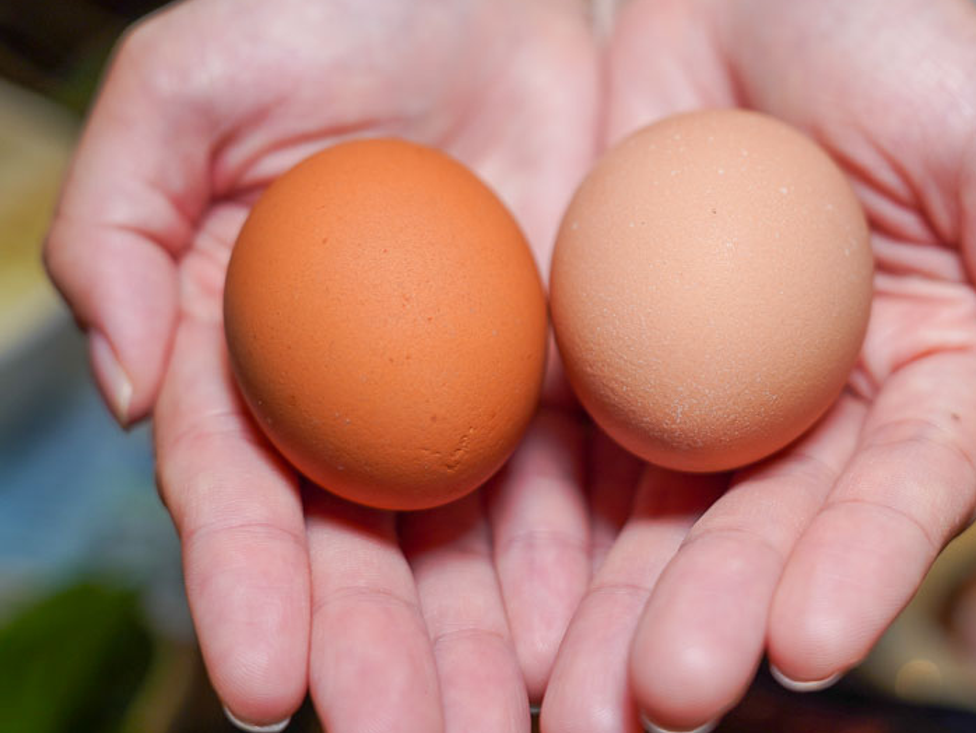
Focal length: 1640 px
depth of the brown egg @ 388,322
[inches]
9.0 inches

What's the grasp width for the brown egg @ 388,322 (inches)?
1.7 inches

